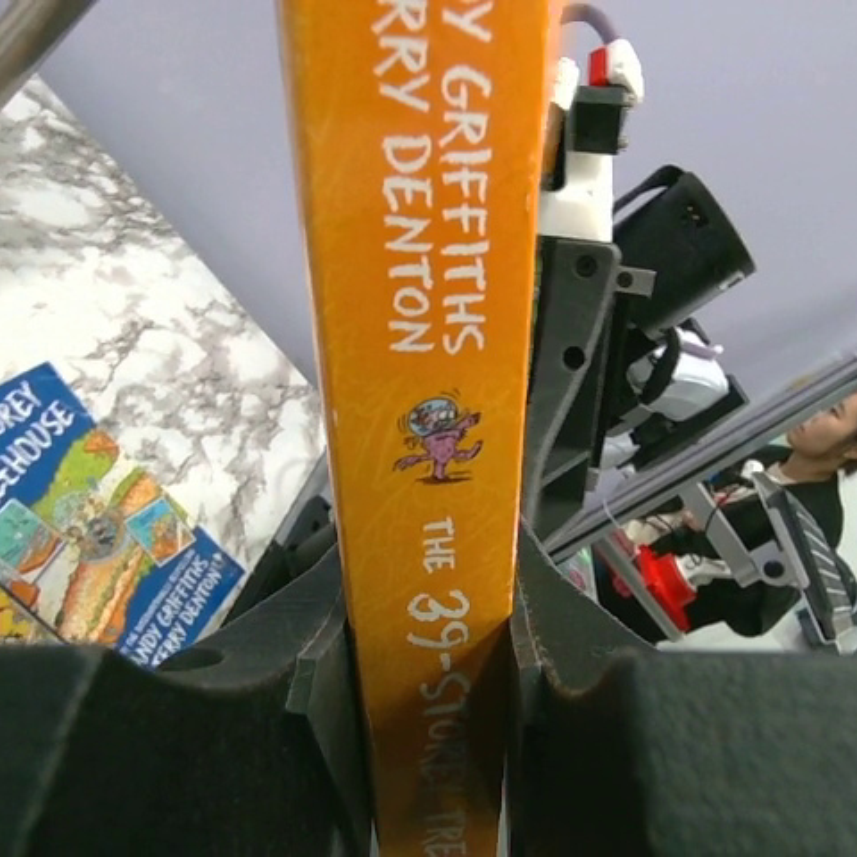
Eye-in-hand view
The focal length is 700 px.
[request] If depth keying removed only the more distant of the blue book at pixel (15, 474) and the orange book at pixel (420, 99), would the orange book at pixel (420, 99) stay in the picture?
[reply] yes
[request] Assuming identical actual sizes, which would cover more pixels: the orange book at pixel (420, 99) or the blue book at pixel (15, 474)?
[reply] the orange book
